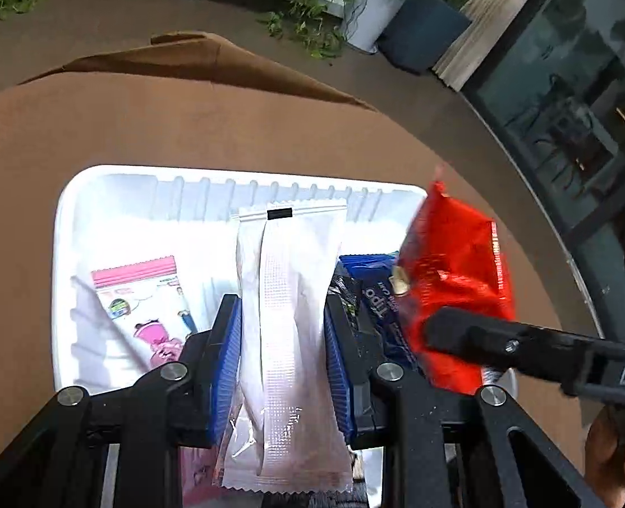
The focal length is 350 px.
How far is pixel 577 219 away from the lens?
7.521 feet

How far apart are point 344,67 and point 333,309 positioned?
203.7cm

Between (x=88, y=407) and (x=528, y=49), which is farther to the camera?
(x=528, y=49)

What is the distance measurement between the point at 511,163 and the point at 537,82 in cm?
82.0

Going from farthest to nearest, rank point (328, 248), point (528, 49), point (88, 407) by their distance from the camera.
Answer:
point (528, 49) > point (328, 248) > point (88, 407)

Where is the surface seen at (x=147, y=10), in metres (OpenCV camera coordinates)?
(-0.825, -1.237, 1.311)

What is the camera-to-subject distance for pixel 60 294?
14.3 cm

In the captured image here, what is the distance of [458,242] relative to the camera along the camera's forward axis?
0.16 meters

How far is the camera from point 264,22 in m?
1.70

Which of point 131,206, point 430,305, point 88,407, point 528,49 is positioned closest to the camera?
point 88,407

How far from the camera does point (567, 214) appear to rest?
2365 mm

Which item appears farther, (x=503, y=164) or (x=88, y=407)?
(x=503, y=164)

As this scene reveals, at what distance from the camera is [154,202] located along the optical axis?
224 millimetres

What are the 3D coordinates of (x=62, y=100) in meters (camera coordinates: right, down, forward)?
(-0.241, -0.146, 0.249)

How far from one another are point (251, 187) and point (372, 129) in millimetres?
270

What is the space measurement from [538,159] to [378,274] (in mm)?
3070

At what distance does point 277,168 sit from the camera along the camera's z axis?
1.111 ft

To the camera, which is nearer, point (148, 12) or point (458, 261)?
point (458, 261)

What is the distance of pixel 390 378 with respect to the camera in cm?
8.0

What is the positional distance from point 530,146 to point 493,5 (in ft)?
4.10

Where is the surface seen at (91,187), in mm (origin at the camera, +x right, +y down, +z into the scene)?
(-140, -40, 186)

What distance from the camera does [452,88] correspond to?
2.63 meters

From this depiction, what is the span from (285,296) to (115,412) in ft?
0.24
